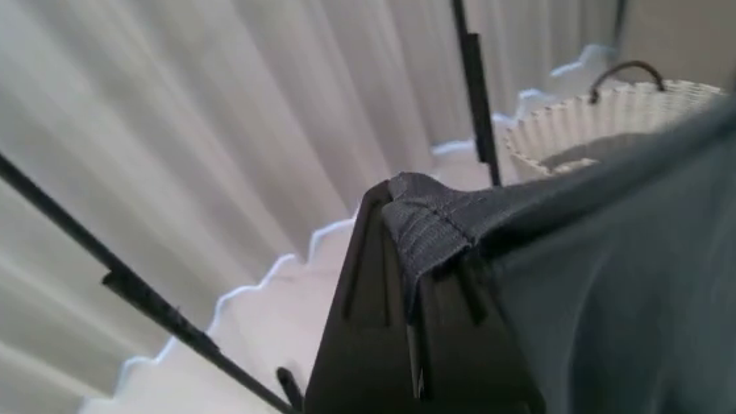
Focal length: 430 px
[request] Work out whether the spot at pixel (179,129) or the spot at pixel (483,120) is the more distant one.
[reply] spot at pixel (179,129)
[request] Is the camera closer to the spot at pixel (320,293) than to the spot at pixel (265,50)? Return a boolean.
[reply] false
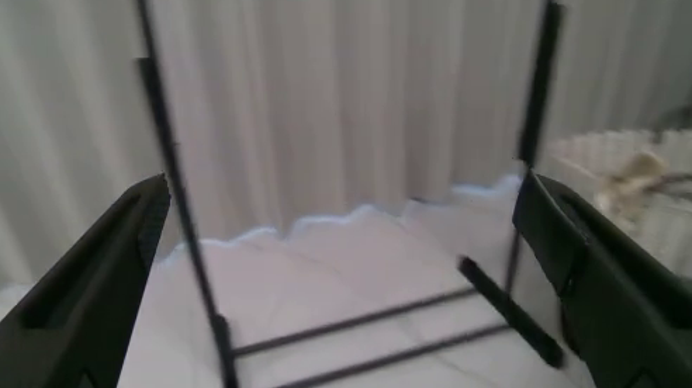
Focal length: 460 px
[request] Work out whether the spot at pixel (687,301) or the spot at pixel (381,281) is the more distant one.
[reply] spot at pixel (381,281)
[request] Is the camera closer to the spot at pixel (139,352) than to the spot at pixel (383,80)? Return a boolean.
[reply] true
